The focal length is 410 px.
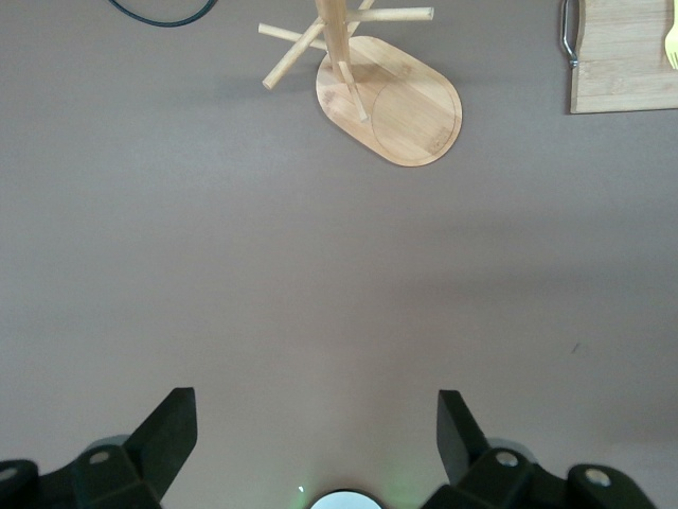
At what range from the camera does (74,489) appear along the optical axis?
0.097 m

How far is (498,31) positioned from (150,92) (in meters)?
0.509

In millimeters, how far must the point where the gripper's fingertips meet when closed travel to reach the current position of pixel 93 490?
85

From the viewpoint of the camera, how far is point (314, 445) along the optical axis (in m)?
0.707

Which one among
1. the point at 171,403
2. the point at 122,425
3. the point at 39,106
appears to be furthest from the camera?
the point at 122,425

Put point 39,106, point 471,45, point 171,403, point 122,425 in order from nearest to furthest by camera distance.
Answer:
point 171,403
point 471,45
point 39,106
point 122,425

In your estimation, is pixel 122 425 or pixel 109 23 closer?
pixel 109 23

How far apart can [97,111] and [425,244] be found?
0.534 m

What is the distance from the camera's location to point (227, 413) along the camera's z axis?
27.59 inches

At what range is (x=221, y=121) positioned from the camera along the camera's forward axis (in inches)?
23.97

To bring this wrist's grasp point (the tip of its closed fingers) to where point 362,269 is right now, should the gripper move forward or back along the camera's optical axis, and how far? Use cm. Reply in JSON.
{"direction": "forward", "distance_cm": 47.9}

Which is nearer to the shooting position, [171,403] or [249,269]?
[171,403]

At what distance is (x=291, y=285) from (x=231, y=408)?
0.244 m

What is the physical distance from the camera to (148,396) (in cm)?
70.0

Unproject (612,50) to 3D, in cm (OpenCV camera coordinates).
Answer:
(36.8, -28.4, 55.5)

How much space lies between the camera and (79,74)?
60.3 centimetres

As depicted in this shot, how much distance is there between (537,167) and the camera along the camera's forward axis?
0.604 m

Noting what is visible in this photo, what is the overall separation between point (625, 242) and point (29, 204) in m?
0.929

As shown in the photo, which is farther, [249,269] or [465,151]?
[249,269]

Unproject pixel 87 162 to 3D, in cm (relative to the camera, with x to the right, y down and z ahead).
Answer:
(-39.3, -14.8, 62.8)

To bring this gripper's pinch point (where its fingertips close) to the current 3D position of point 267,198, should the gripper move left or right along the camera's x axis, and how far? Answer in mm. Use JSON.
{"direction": "left", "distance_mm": 104}

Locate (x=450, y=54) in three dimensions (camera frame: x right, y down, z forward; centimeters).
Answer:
(15.4, -29.0, 57.9)

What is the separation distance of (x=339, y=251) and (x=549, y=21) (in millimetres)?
439

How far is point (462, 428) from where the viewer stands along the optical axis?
0.121m

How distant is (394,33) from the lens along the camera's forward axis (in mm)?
577

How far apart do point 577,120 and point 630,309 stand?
30.5 cm

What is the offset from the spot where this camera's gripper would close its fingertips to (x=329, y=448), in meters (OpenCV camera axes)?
(-0.011, 0.264, 0.542)
